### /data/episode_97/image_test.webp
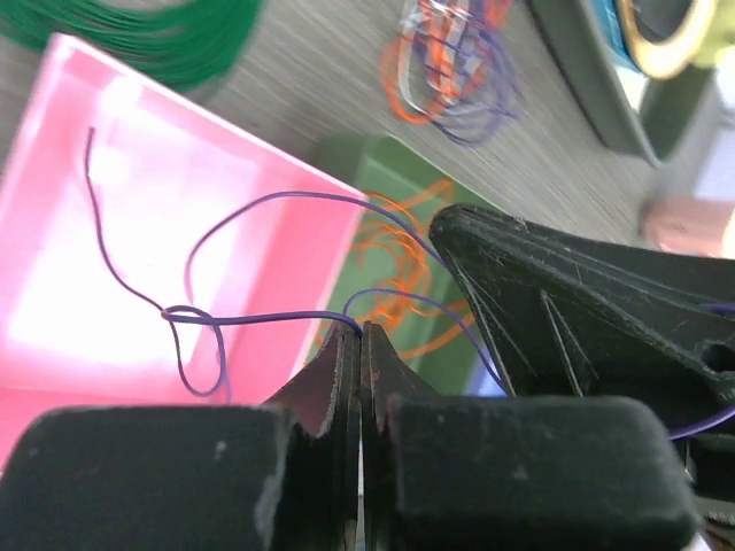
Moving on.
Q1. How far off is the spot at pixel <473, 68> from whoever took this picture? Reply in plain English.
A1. The spot at pixel <473, 68> lies at roughly 14.9 inches from the camera.

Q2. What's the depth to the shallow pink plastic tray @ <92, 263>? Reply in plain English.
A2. The z-distance from the camera to the shallow pink plastic tray @ <92, 263> is 9.2 inches.

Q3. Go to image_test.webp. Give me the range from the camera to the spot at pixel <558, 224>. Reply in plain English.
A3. Measured from the camera, the spot at pixel <558, 224> is 20.6 inches away.

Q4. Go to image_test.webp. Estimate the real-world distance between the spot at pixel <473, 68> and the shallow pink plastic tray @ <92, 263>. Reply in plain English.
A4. The real-world distance between the spot at pixel <473, 68> and the shallow pink plastic tray @ <92, 263> is approximately 12.7 inches.

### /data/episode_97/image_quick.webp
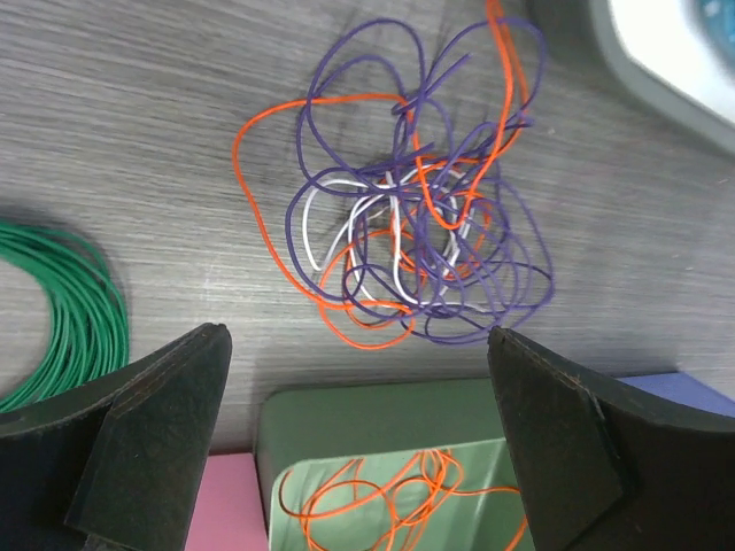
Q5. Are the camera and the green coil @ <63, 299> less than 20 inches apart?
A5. yes

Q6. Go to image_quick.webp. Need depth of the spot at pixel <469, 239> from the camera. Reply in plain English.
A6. The image puts the spot at pixel <469, 239> at a depth of 10.1 inches.

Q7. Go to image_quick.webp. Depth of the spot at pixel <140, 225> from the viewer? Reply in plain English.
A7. The spot at pixel <140, 225> is at a depth of 7.8 inches.

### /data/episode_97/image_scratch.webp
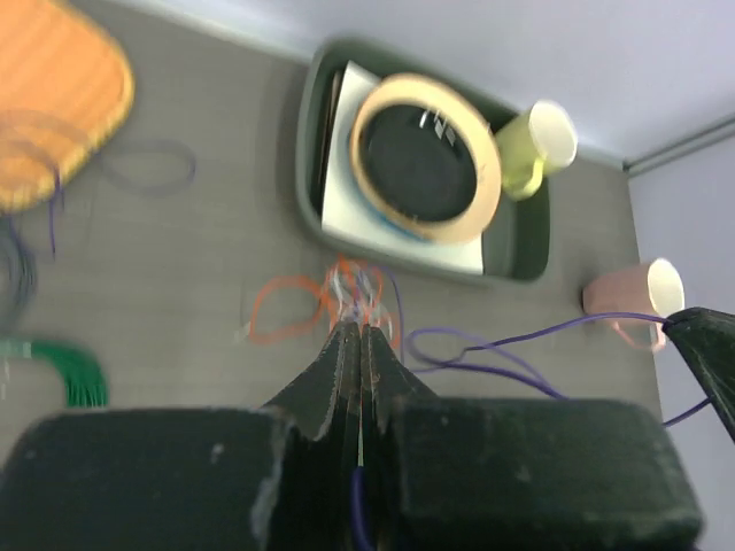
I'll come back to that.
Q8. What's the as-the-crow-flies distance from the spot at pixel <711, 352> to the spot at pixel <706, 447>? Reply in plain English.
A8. The spot at pixel <711, 352> and the spot at pixel <706, 447> are 28.2 inches apart.

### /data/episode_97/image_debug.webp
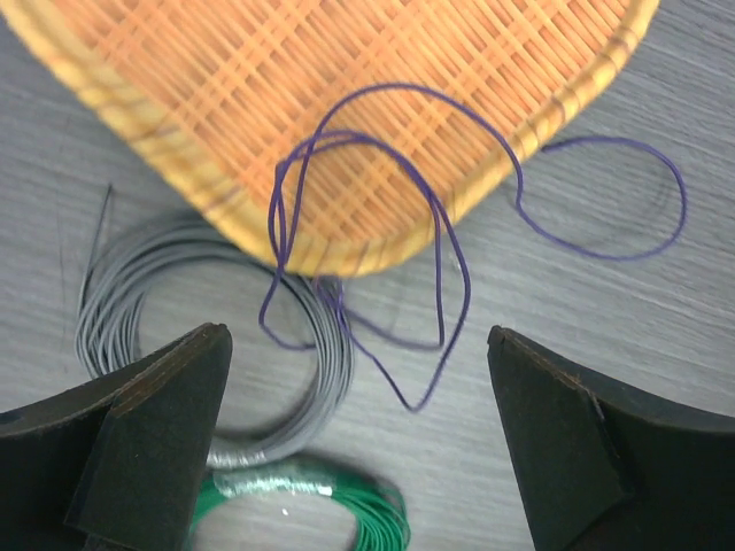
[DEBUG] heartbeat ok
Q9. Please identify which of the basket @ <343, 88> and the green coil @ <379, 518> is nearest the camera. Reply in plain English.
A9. Between the basket @ <343, 88> and the green coil @ <379, 518>, the lens is nearest to the basket.

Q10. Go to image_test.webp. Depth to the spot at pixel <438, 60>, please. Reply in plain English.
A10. In camera coordinates, the spot at pixel <438, 60> has a depth of 13.8 inches.

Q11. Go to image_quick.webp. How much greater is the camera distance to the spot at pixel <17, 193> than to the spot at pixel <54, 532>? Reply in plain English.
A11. How much farther the spot at pixel <17, 193> is than the spot at pixel <54, 532> from the camera: 4.4 inches.

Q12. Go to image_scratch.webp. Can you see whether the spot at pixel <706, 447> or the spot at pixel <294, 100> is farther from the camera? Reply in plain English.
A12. Between the spot at pixel <294, 100> and the spot at pixel <706, 447>, the one that lies farther from the camera is the spot at pixel <706, 447>.

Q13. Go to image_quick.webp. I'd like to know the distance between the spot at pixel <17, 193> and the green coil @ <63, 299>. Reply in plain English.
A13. The direct distance between the spot at pixel <17, 193> and the green coil @ <63, 299> works out to 1.8 inches.

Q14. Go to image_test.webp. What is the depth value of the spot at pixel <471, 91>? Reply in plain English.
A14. The spot at pixel <471, 91> appears at a camera distance of 15.0 inches.

